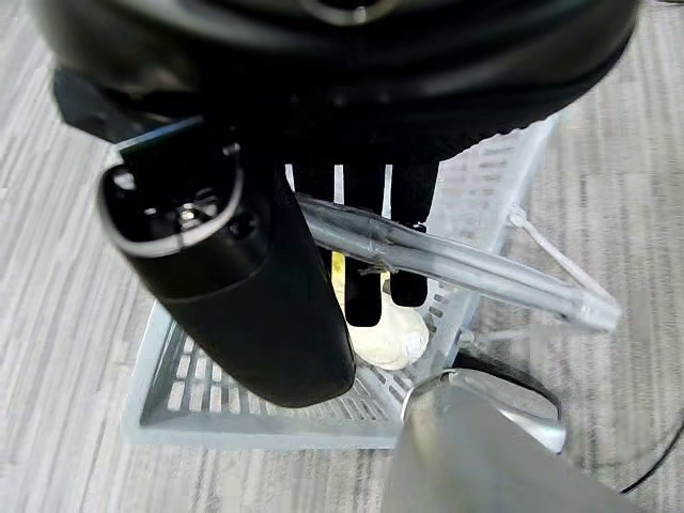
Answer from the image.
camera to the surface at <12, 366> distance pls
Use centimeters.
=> ~84.5 centimetres.
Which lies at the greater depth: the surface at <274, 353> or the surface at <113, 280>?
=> The surface at <113, 280>.
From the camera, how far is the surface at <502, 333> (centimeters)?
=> ~56.3 centimetres.
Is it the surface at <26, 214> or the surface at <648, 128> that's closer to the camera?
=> The surface at <648, 128>.
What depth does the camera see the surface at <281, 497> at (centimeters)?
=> ~57.8 centimetres.
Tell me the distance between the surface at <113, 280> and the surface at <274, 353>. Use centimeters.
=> ~95.7 centimetres.
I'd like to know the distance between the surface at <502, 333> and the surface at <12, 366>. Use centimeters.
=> ~120.4 centimetres.
